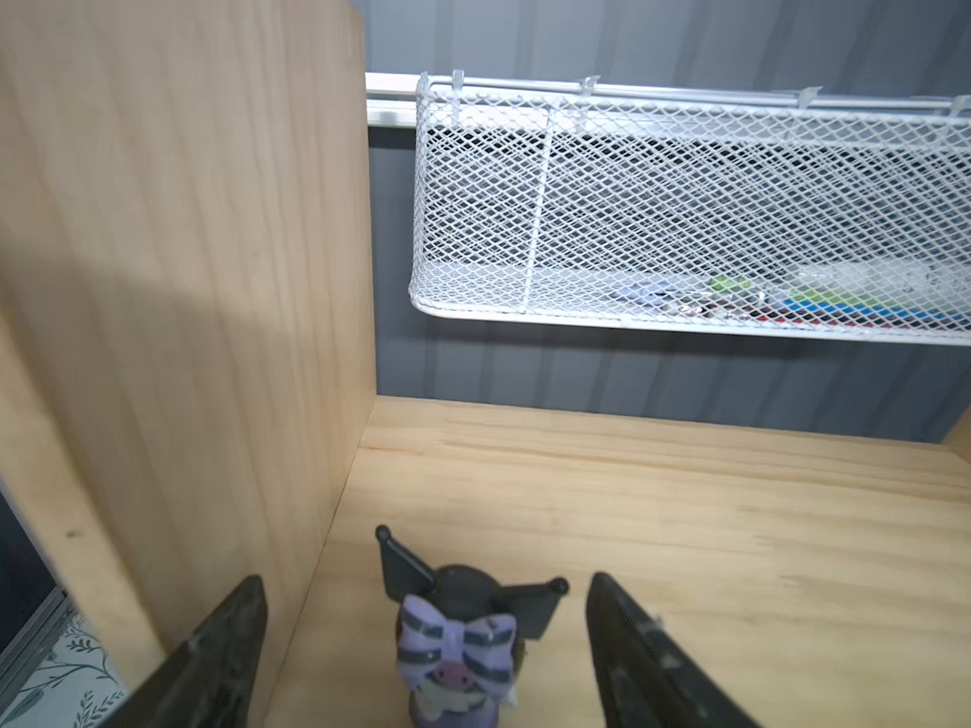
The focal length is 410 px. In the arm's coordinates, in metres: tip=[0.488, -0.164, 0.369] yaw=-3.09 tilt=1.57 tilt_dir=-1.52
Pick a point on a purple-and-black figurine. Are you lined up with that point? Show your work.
Purple-and-black figurine: pixel (450, 644)
Where the gripper would land if it went straight down: (420, 652)
Gap right in the image ≈ 0.007 m
Gap up in the image ≈ 0.001 m
Image right, in the arm's axes = (cos(yaw), sin(yaw)) = (cos(-3.09), sin(-3.09)) = (-0.999, -0.052)
Image up, in the arm's axes = (-sin(yaw), cos(yaw)) = (0.052, -0.999)
Move = gap right × image right + gap up × image up = 0.007 × (-0.999, -0.052) + 0.001 × (0.052, -0.999) = (-0.007, -0.001) m
Goal = tip + move = (0.488, -0.164) + (-0.007, -0.001) = (0.481, -0.165) m
Length of the move = √((-0.007)² + (-0.001)²) = 0.007 m
Lined up (within 0.02 m)? 0.007 < 0.02, so yes
